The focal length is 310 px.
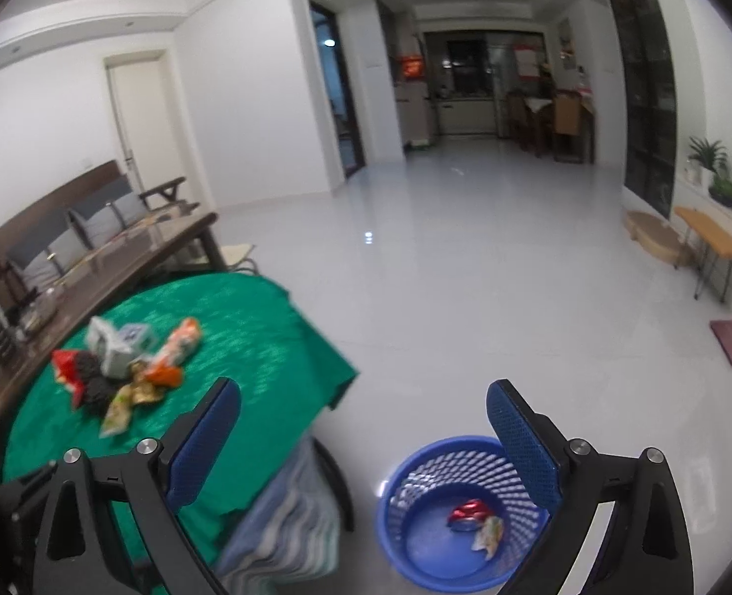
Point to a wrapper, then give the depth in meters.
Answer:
[489, 538], 0.380 meters

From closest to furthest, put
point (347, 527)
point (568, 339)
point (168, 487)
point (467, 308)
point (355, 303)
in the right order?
point (168, 487) → point (347, 527) → point (568, 339) → point (467, 308) → point (355, 303)

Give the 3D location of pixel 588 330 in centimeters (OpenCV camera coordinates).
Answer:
(76.8, 11.3, 85.3)

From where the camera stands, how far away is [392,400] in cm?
80.7

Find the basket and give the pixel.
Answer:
(414,562)

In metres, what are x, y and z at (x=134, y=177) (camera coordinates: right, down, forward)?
(-2.151, -1.117, 2.099)

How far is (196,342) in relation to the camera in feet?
1.223

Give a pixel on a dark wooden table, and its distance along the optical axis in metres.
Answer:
[116, 264], 0.773 metres

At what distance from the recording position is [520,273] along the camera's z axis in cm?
119.4

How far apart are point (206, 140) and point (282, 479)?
323.3 cm

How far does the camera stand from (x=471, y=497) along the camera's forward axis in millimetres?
463

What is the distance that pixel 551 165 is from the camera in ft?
8.777

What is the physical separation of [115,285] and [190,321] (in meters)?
0.486

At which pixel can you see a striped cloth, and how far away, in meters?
[285, 528], 0.204 meters

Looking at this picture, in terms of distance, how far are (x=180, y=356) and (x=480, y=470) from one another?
0.502 m

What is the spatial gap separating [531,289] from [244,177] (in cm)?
264.7

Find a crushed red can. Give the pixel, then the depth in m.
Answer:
(469, 513), 0.437 m

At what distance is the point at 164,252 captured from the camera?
30.30 inches

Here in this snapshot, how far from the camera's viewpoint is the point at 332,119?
243.3 centimetres

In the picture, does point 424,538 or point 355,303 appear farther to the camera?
point 355,303

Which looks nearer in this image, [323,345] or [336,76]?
[323,345]

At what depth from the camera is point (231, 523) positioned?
0.562 feet
